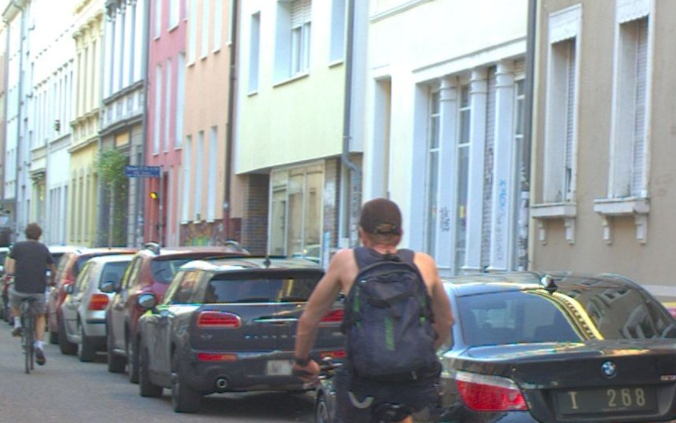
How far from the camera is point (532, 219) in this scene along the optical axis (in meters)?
31.1

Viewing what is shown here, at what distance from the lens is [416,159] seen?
36656 mm

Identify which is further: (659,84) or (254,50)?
(254,50)

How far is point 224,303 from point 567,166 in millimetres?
4649

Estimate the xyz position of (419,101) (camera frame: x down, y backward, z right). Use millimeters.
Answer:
(-1457, -36637, 1090)

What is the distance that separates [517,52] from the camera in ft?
103

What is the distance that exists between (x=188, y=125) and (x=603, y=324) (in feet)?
156

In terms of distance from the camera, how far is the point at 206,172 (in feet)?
188

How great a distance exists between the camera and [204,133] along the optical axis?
6030cm

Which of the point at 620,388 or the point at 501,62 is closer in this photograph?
the point at 620,388

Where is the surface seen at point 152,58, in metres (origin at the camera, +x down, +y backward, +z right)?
(-3.96, -71.34, -4.83)

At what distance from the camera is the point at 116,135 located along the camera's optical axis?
78705 mm

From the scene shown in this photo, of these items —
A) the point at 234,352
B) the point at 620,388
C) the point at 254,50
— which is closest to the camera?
the point at 620,388

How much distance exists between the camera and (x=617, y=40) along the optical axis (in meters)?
27.1

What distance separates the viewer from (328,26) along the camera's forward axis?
44.7 meters

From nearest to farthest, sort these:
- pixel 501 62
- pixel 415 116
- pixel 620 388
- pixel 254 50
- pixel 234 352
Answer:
pixel 620 388
pixel 234 352
pixel 501 62
pixel 415 116
pixel 254 50

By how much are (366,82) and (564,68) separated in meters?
10.8

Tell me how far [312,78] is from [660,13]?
2059 cm

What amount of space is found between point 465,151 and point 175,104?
3170 centimetres

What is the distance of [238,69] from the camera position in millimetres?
52962

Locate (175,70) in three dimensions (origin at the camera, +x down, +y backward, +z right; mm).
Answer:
(-3328, -65368, -3867)

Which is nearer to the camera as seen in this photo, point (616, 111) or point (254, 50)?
point (616, 111)

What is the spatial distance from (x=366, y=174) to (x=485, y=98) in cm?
695
